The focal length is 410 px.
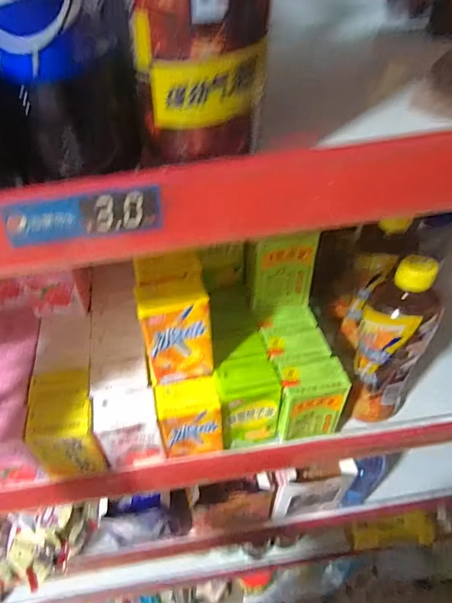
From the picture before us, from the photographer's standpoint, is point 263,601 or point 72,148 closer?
point 72,148

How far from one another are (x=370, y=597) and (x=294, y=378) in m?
0.998

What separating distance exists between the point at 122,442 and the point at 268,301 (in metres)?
0.234

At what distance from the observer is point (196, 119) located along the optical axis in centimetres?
19.9

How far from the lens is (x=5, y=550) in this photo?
588 mm

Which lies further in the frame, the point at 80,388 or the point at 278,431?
the point at 278,431

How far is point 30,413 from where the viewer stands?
0.397m

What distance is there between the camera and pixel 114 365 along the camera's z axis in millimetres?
443

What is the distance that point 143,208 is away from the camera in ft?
0.697

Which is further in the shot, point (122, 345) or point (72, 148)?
point (122, 345)

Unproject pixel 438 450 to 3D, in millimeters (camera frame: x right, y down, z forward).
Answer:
(438, 318, 905)

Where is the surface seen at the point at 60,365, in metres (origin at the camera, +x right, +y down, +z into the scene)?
(-0.189, 0.074, 0.445)

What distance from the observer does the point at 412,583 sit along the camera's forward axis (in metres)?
1.121

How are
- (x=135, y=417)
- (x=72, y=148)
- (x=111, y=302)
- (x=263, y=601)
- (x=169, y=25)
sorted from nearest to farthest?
(x=169, y=25), (x=72, y=148), (x=135, y=417), (x=111, y=302), (x=263, y=601)

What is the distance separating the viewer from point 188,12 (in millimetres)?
169

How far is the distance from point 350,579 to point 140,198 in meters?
1.205

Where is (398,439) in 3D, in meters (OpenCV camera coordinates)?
(0.194, 0.161, 0.491)

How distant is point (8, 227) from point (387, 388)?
0.419m

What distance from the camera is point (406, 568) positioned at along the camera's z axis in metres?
1.128

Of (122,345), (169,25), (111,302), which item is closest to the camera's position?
(169,25)

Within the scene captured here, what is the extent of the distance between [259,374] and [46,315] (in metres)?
0.269

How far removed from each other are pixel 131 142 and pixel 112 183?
0.029m

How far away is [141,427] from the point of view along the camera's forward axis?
402mm
